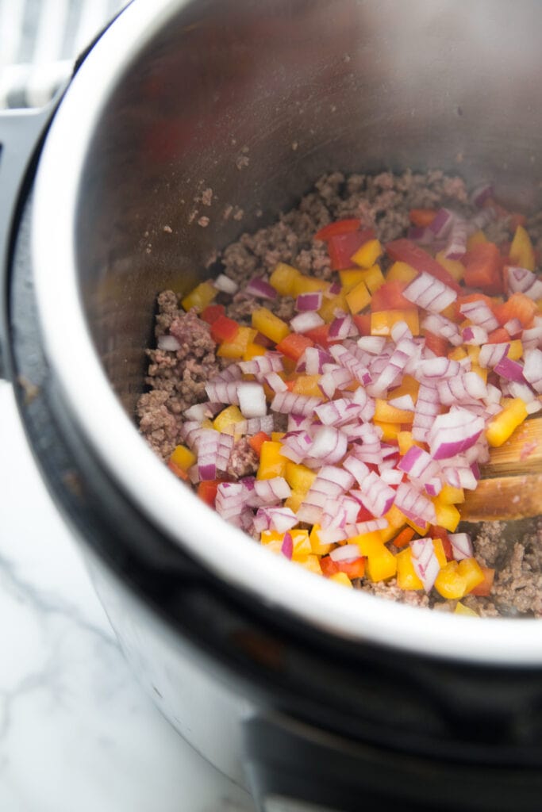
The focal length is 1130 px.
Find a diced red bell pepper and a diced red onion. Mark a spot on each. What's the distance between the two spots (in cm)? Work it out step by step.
Diced red bell pepper: pixel (420, 261), depth ≈ 47.5 cm
Diced red onion: pixel (429, 293), depth ≈ 46.4 cm
Offset in the image plane ≈ 1.5 cm
Depth offset = 47.5 − 46.4 = 1.1 cm
Total distance = √(offset in the image plane² + depth offset²) = √(1.5² + 1.1²) = 1.9 cm
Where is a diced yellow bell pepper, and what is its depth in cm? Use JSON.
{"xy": [506, 422], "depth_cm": 42.5}
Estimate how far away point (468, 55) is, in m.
0.443
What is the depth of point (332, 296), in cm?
47.1
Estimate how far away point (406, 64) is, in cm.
44.5
